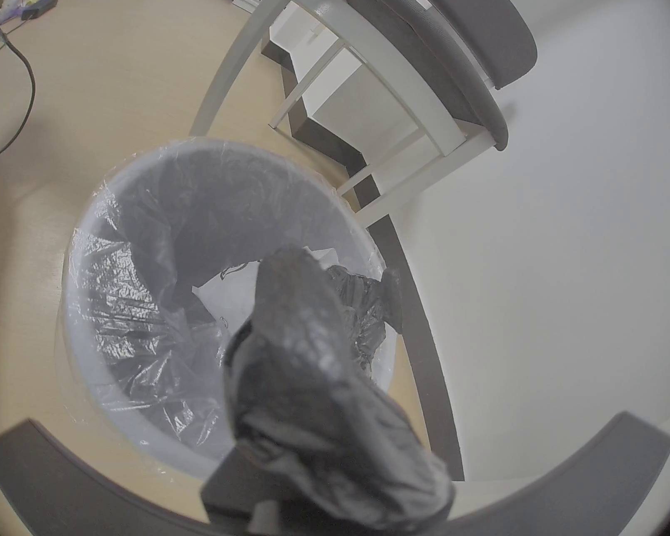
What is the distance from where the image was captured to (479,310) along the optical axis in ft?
1.60

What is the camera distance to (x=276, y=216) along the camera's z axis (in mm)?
188

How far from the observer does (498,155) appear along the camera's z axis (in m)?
0.46

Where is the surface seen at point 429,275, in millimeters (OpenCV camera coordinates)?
(269, 24, 588)

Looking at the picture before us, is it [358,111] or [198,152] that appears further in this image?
[358,111]

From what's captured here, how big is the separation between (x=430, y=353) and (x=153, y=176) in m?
0.67

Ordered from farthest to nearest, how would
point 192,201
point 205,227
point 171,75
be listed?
point 171,75
point 205,227
point 192,201

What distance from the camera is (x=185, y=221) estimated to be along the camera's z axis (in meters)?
0.14

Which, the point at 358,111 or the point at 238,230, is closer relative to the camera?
the point at 238,230

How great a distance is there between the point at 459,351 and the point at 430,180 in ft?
1.51

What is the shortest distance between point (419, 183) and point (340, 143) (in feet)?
1.87

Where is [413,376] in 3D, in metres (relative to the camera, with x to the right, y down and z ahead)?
(0.234, 0.323, 0.594)

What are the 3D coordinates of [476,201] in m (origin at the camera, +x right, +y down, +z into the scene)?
(0.385, -0.170, 0.506)

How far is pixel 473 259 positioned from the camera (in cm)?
50.7

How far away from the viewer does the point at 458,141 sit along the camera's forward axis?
22.5 centimetres

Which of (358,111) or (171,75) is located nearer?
(171,75)

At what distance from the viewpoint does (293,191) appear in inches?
7.02

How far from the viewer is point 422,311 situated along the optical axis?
592 millimetres

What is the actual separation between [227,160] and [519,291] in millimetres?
612

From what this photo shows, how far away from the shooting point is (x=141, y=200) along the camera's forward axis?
9.7 cm

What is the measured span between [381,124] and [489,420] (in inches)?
38.33

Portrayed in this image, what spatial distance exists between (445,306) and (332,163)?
0.65m

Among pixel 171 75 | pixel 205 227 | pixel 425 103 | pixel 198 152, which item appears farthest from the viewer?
pixel 171 75
